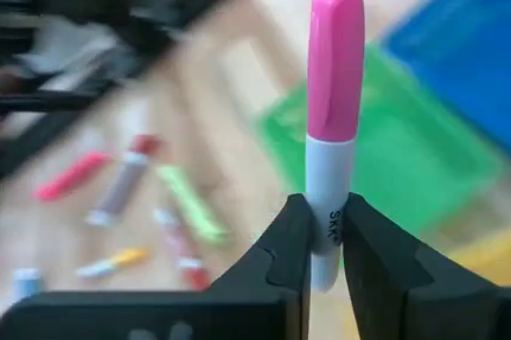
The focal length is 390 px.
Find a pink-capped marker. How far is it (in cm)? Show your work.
Position in the image: (333, 104)
Edges: (308, 125), (357, 127)
Apparent size = √((357 - 308)² + (127 - 125)²) = 49 px
True size ≈ 1.1 cm
Distance from the camera = focal length × true size / apparent size = 390 × 1.1 / 49 = 8.8 cm
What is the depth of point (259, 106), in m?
0.415
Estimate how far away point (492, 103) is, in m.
0.290
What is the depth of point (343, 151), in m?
0.089
